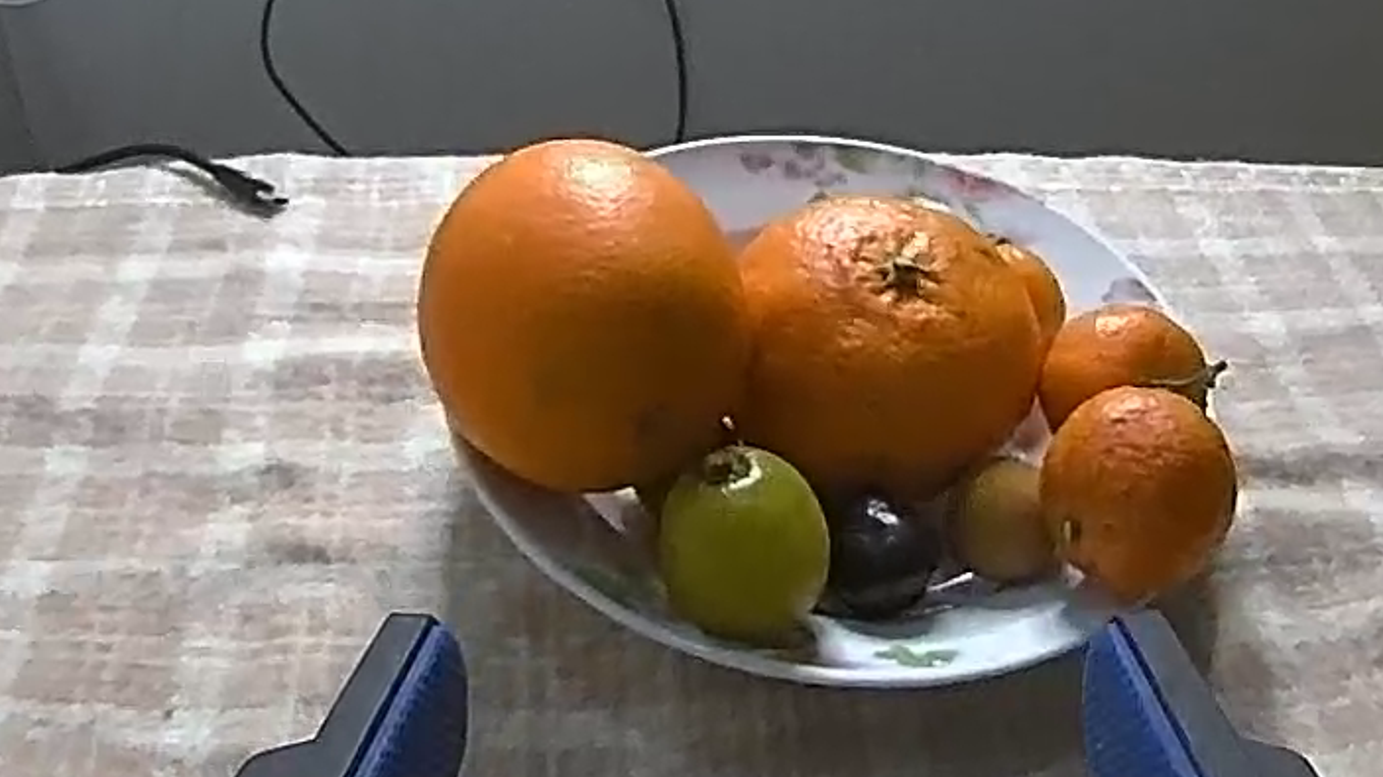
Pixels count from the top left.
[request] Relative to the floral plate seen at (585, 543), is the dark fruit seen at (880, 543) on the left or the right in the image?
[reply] right
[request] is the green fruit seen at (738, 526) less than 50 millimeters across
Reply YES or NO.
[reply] YES
